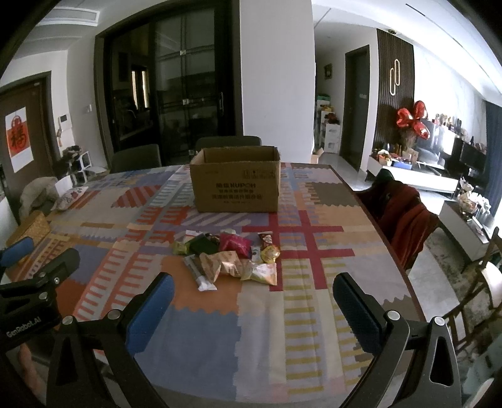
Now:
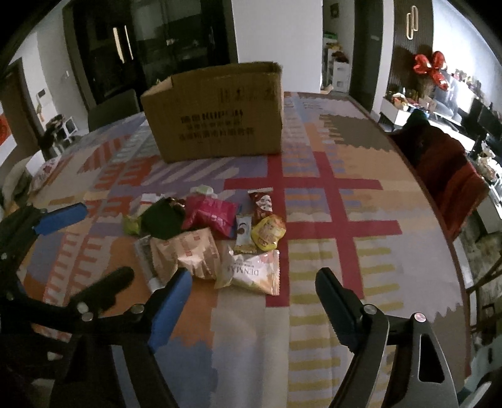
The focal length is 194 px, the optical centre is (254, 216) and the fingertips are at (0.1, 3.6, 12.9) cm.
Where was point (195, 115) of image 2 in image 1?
[225, 183]
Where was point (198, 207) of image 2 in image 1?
[230, 239]
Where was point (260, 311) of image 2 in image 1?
[267, 293]
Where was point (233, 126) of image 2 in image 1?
[249, 193]
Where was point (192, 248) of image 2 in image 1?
[228, 258]
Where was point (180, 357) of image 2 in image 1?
[217, 321]
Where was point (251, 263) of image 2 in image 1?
[262, 267]
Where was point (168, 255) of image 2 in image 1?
[214, 261]
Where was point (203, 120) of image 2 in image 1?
[230, 187]
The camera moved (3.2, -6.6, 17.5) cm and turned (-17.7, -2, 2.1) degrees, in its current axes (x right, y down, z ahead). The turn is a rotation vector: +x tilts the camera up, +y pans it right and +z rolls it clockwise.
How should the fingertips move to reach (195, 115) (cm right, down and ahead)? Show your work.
Same point in image 1: (225, 183)
Lens distortion: too large to triangulate
Depth by eye ≈ 27.1 cm
Right of the camera ≈ -9.4 cm
Down from the camera ≈ -16.3 cm
From the fingertips = (right, down, depth) − fingertips = (-9.4, -16.3, 27.1) − (0.1, 3.6, 12.9) = (-9.5, -19.9, 14.2) cm
Between the fingers? no
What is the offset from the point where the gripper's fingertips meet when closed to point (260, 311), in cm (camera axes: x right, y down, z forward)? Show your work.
Same point in image 1: (267, 293)
Lens distortion: small
With the camera's turn undone = (267, 293) rotated by (17.7, 2, -2.1) degrees = (274, 229)
Disparity in y = 229 − 311 = -82 px
Pixels from centre = 229 − 216 = 13 px
Depth = (focal length × move down − pixels from centre × move ahead) ÷ disparity = (194 × (-6.6) − 13 × 17.5) ÷ (-82) = (-1280.4 − 227.5) ÷ (-82) = -1507.9 ÷ (-82) = 18.4 cm
Right of the camera ≈ 0.7 cm
Down from the camera ≈ 9.9 cm
From the fingertips = (right, down, depth) − fingertips = (0.7, 9.9, 18.4) − (0.1, 3.6, 12.9) = (0.6, 6.3, 5.5) cm
Between the fingers? no
